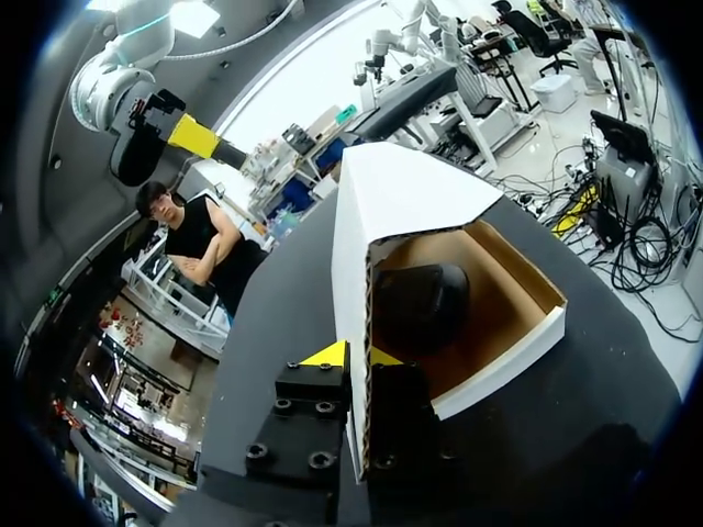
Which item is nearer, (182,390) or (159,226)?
(159,226)

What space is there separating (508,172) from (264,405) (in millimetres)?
1667

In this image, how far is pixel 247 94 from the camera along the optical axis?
329.6 cm

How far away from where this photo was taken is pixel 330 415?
0.06 meters

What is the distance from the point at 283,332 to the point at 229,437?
0.22 metres

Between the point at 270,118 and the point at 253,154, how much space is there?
0.85 m

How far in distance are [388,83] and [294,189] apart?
270.9 cm

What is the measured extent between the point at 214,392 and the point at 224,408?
11.4 centimetres

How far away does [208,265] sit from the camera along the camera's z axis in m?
1.07

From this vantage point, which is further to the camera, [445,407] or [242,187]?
[242,187]

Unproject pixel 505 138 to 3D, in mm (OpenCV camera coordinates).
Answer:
(1102, -863, 1248)

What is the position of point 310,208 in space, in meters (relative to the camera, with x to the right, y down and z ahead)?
(-0.835, -0.971, 4.383)

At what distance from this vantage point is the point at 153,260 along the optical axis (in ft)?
7.48

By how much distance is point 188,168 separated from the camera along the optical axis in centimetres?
364.4

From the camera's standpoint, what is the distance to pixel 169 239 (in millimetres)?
1026

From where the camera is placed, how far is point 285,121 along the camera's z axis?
386.5 cm

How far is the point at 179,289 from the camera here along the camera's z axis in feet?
7.69

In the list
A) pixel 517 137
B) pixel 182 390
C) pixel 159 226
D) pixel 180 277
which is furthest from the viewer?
pixel 182 390

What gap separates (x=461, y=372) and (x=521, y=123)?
1943 mm

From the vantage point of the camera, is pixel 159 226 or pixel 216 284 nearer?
pixel 216 284

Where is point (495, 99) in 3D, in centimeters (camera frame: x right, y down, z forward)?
(105.0, -117.0, 116.6)

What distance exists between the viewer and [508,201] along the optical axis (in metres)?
0.18

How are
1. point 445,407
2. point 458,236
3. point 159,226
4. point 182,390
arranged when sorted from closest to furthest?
point 445,407
point 458,236
point 159,226
point 182,390
